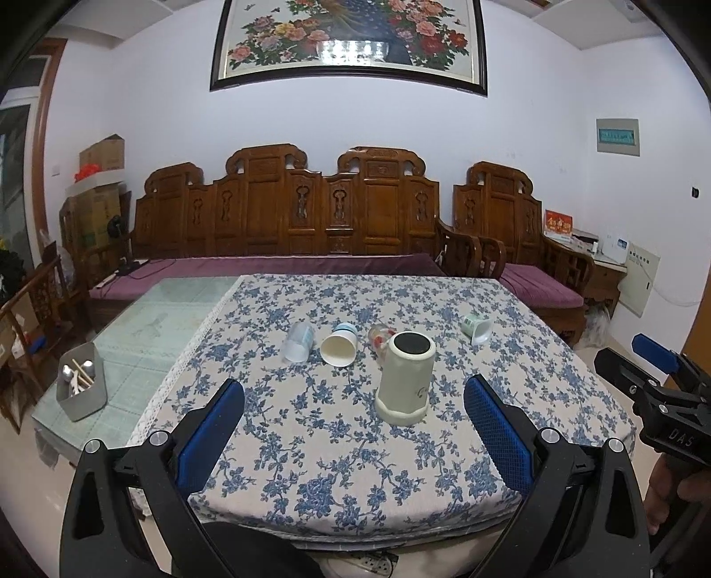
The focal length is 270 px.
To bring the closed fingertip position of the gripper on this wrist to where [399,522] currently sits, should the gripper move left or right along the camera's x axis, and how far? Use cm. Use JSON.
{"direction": "right", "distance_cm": 5.6}

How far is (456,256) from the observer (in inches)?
48.69

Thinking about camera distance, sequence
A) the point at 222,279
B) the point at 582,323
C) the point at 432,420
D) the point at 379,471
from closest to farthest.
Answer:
1. the point at 379,471
2. the point at 432,420
3. the point at 222,279
4. the point at 582,323

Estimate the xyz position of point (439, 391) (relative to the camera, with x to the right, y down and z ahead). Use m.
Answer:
(0.155, 0.165, 0.470)

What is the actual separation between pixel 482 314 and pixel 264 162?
1453 millimetres

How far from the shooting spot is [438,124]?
4.526 ft

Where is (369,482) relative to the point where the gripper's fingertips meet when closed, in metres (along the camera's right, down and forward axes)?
(0.019, 0.206, 0.178)

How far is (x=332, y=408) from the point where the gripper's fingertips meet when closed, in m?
0.337

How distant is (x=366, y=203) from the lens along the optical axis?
1.526 m

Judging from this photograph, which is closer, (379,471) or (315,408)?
(379,471)

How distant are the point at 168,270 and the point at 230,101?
3.752 ft

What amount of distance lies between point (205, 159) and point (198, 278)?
3.433 ft

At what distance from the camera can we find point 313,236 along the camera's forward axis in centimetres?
155.8

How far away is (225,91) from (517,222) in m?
2.129

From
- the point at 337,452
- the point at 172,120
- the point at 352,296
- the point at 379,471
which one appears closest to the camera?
the point at 379,471

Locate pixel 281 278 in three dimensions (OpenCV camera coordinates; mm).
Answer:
(-261, -85, 930)

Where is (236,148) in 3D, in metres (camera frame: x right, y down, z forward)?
(-0.752, -0.970, 1.410)

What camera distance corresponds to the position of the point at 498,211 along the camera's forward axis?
1.535m

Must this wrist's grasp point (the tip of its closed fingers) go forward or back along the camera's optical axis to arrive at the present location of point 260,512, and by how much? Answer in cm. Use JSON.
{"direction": "forward", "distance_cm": 12.2}

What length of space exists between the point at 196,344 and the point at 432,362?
522mm

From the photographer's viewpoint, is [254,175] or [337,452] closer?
[337,452]

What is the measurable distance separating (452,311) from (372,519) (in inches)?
23.69

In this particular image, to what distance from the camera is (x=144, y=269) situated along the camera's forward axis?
1.331 m

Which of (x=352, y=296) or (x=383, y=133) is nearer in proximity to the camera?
(x=352, y=296)

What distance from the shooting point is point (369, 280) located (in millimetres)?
928

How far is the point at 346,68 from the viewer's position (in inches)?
47.73

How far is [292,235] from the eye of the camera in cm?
155.2
